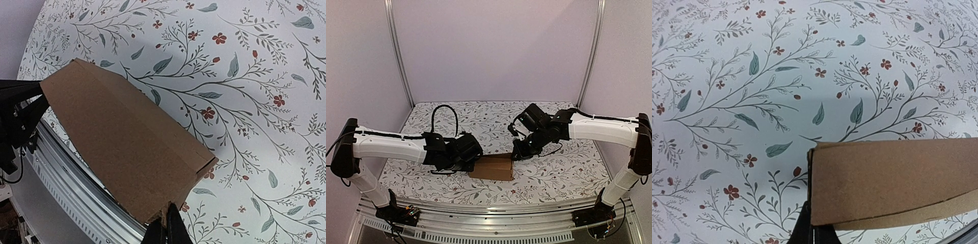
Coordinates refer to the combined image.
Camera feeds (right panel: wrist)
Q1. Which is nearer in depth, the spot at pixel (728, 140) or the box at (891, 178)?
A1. the box at (891, 178)

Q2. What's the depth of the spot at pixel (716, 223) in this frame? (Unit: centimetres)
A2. 16.5 cm

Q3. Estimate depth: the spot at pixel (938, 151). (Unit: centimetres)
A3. 9.9 cm

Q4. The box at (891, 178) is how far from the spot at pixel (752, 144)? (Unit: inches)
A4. 6.0 in

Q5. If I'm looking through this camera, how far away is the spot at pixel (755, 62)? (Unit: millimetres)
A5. 206 mm

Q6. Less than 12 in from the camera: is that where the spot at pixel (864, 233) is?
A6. yep

